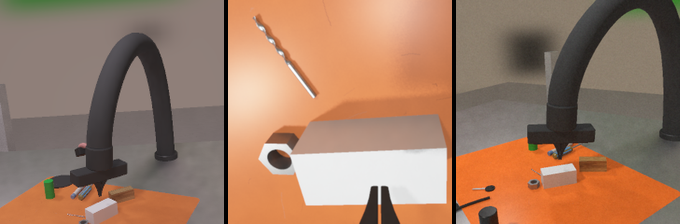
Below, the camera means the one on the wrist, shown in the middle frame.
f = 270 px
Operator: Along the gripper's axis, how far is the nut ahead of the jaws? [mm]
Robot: 56mm forward.
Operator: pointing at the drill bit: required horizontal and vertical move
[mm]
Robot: Shift it 55mm to the left and 42mm up.
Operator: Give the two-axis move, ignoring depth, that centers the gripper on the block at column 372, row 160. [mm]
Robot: 4mm to the left and 0mm up to line up with the block at column 372, row 160.
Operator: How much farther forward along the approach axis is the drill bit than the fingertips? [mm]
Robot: Approximately 60mm.
